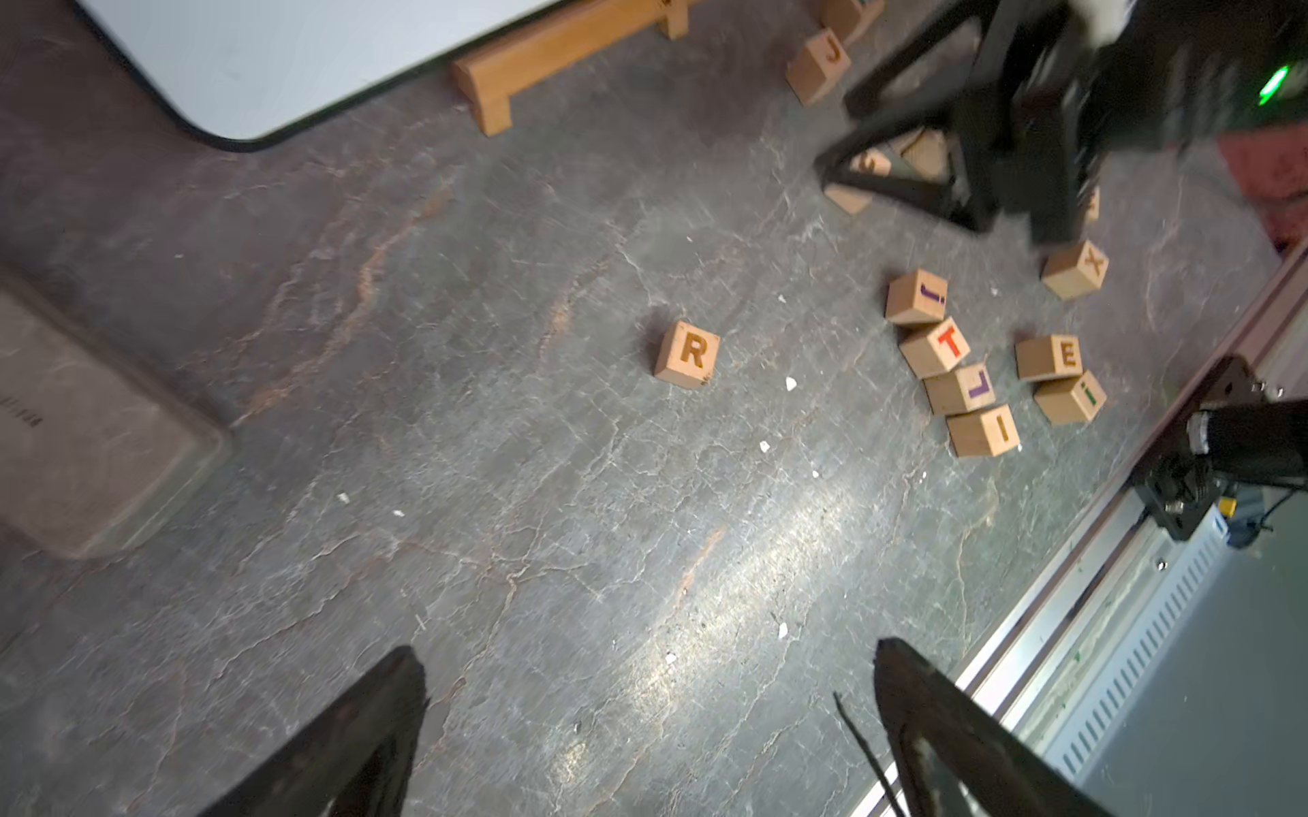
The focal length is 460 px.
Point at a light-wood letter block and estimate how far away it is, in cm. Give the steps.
Position in the image: (687, 355)
Opposite edges: (660, 346), (714, 364)
Size in the image = sqrt((714 - 660)^2 + (364 - 346)^2) = 57 px
True size: about 3.5 cm
Depth = focal length * true size / size in the image = 460 * 3.5 / 57 = 28.2 cm
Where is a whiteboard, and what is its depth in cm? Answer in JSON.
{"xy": [247, 63], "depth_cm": 19.5}
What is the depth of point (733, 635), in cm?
29.9
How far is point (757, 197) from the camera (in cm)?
34.4
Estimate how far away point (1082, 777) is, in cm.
35.3
